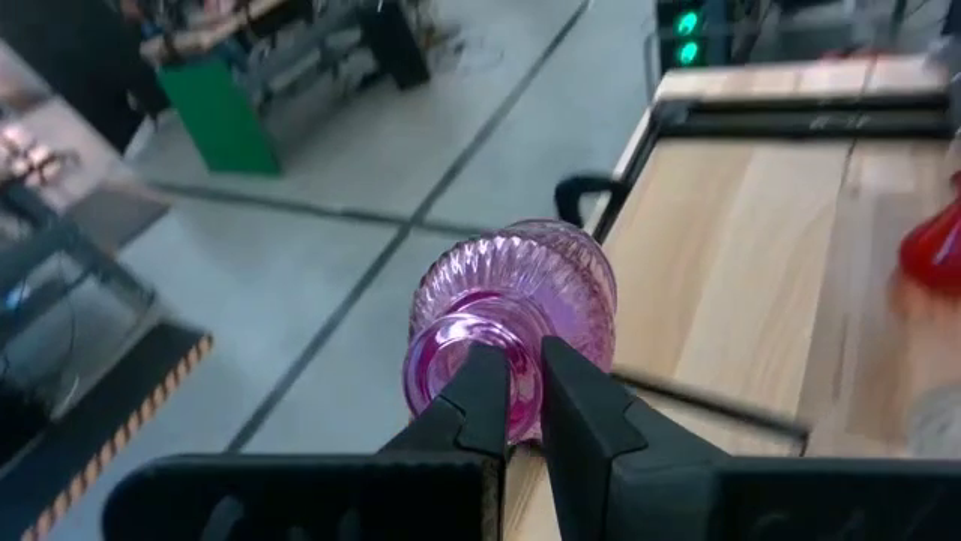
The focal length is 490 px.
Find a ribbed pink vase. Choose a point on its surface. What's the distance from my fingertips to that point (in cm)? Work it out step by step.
Where the fingertips would meet: pixel (528, 359), depth ≈ 11.0 cm
Ribbed pink vase: pixel (518, 286), depth ≈ 12.1 cm
Forward = object depth - fingertip depth = 12.1 - 11.0 = 1.1 cm
Right of the fingertips ≈ -0.1 cm
Down from the fingertips ≈ -1.6 cm
Total distance = √(forward² + right² + down²) = √(1.1² + (-0.1)² + (-1.6)²) = 1.9 cm
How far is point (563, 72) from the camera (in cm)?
287.2
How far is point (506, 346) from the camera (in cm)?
10.2
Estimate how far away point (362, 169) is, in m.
2.816
